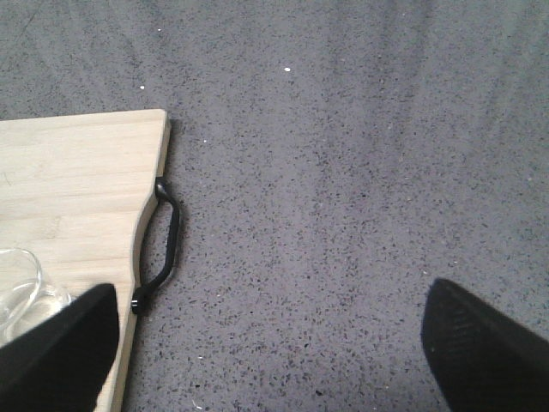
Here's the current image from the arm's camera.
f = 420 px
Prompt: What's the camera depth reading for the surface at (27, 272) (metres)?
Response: 0.294

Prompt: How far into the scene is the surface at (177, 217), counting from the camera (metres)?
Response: 0.322

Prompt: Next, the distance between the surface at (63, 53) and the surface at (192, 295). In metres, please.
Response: 0.361

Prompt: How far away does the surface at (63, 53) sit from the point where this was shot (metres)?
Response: 0.491

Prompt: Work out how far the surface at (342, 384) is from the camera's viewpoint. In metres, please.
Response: 0.249

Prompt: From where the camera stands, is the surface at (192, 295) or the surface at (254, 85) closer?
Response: surface at (192, 295)

